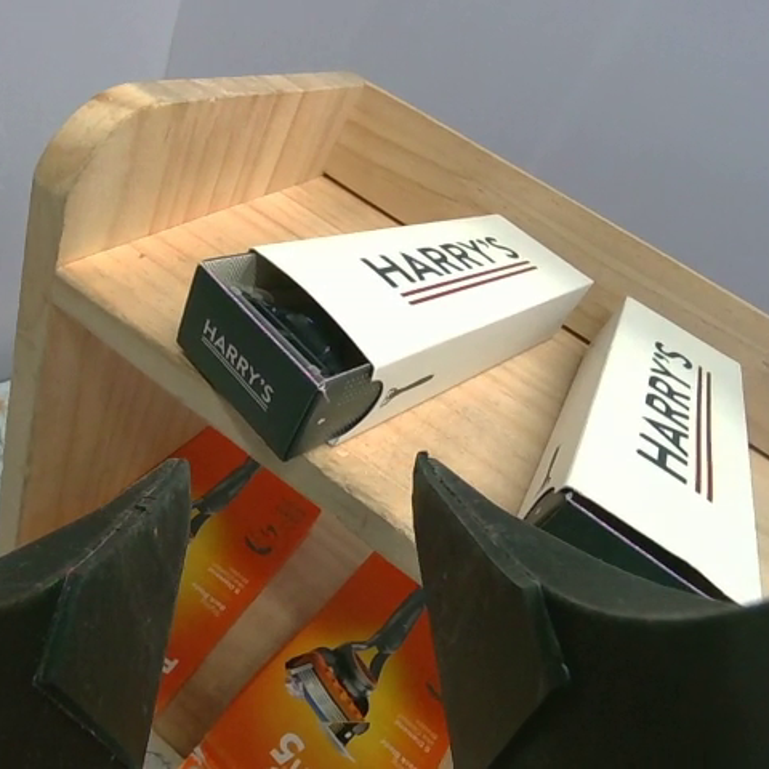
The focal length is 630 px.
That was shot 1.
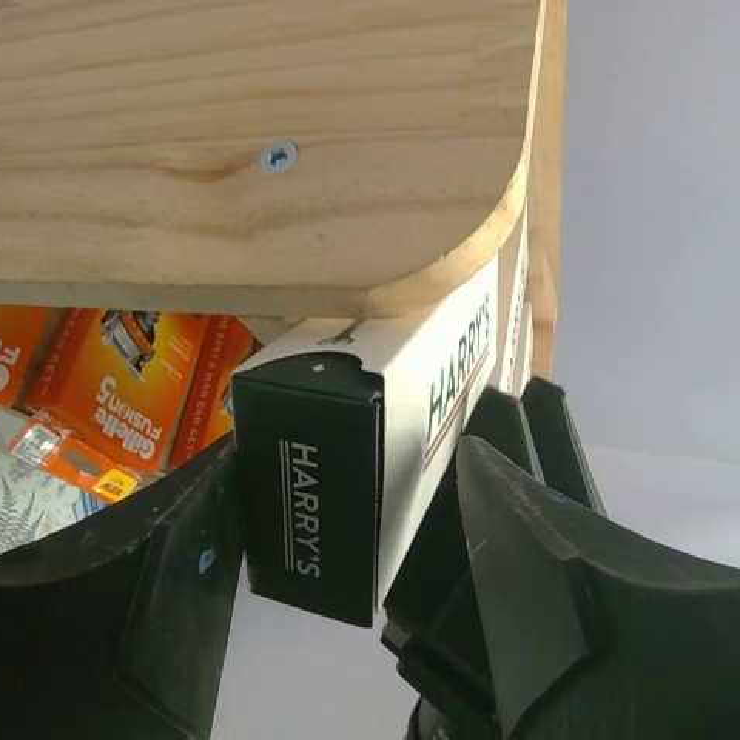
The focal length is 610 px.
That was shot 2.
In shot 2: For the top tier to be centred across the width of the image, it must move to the right.
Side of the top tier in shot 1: left.
